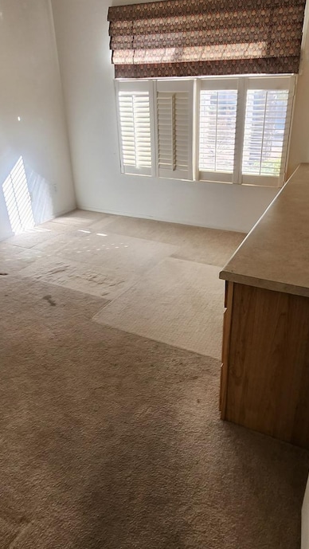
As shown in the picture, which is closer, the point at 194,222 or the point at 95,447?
the point at 95,447

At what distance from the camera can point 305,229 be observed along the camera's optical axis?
1.67 m

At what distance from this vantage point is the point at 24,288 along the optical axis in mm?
2912

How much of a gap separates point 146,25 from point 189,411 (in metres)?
3.40

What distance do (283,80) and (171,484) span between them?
3.09 meters

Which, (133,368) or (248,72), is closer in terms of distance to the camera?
(133,368)

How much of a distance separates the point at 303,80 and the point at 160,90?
137 cm

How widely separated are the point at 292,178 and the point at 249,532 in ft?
7.42

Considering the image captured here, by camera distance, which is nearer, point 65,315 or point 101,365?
point 101,365

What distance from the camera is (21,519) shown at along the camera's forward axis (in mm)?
1412

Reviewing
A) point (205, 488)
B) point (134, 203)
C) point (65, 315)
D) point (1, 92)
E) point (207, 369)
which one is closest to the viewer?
point (205, 488)

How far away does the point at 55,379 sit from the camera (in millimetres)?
2010

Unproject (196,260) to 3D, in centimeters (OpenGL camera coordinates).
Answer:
(39, 14, -322)

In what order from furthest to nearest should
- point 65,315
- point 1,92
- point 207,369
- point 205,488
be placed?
1. point 1,92
2. point 65,315
3. point 207,369
4. point 205,488

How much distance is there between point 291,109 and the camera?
116 inches

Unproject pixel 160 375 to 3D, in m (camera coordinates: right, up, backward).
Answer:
(0.04, -0.55, -1.99)

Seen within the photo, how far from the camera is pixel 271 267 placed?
136cm

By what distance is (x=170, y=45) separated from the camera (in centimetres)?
314

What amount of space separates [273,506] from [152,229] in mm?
2936

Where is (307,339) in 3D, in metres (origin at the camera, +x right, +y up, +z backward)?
(0.60, -0.25, -1.37)

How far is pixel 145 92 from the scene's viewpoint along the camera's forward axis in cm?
351

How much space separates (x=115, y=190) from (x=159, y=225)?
0.78 metres

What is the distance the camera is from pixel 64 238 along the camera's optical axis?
379 cm
